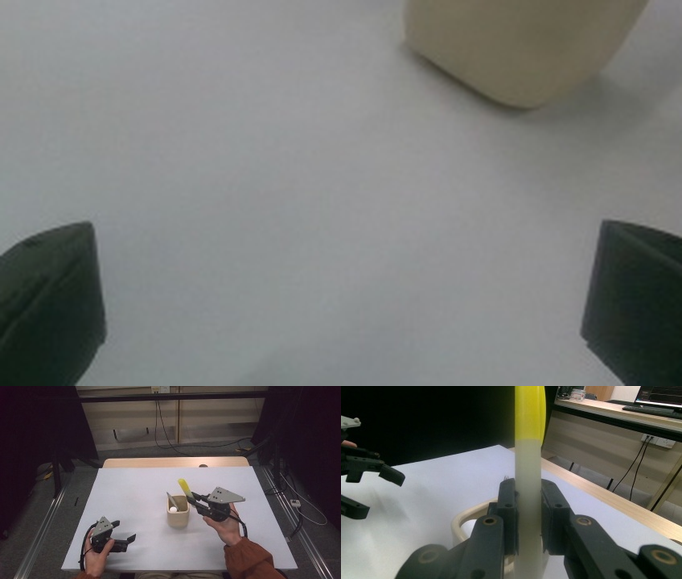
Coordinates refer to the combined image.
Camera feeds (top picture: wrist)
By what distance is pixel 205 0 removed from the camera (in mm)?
276

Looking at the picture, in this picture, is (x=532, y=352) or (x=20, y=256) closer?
(x=20, y=256)

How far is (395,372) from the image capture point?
0.151m

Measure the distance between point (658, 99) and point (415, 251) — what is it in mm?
164

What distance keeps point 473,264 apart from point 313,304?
5.6 centimetres

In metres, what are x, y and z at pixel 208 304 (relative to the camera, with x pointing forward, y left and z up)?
(0.156, 0.039, -0.033)

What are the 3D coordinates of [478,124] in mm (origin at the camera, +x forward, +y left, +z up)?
(235, -57, 29)

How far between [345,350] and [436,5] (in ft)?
0.502

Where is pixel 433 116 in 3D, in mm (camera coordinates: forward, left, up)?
(234, -38, 32)

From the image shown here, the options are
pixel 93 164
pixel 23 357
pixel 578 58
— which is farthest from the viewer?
pixel 578 58

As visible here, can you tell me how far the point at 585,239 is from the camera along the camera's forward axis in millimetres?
198

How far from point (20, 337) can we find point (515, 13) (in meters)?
0.201

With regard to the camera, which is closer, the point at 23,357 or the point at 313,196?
the point at 23,357

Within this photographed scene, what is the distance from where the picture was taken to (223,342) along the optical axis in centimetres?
14.9

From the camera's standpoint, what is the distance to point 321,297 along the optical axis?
0.164 metres

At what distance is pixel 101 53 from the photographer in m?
0.232

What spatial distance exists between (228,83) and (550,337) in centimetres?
15.5

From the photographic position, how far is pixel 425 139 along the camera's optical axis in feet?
0.732

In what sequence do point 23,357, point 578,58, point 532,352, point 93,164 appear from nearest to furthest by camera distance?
1. point 23,357
2. point 532,352
3. point 93,164
4. point 578,58

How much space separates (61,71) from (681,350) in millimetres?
229

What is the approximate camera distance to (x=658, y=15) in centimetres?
33.2

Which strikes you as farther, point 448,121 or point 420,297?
point 448,121

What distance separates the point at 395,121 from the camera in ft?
0.748
